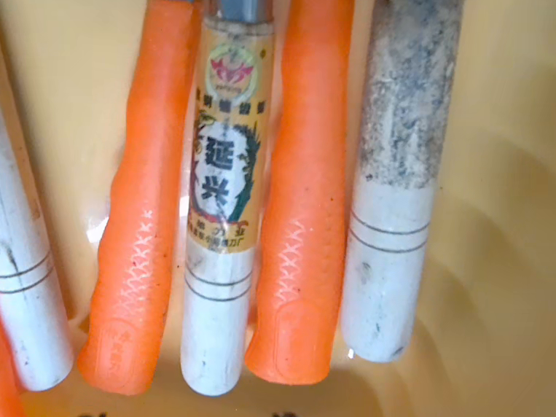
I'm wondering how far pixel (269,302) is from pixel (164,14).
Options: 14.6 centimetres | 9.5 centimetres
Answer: 9.5 centimetres
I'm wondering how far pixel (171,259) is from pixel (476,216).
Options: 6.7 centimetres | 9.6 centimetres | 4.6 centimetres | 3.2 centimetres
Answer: 9.6 centimetres
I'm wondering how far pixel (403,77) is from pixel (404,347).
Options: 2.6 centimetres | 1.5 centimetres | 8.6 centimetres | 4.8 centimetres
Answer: 8.6 centimetres
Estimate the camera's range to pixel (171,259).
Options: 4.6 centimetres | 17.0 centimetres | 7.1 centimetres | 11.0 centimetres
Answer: 17.0 centimetres
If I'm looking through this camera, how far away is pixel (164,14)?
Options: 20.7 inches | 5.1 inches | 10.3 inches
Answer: 5.1 inches
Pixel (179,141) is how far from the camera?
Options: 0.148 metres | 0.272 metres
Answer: 0.148 metres
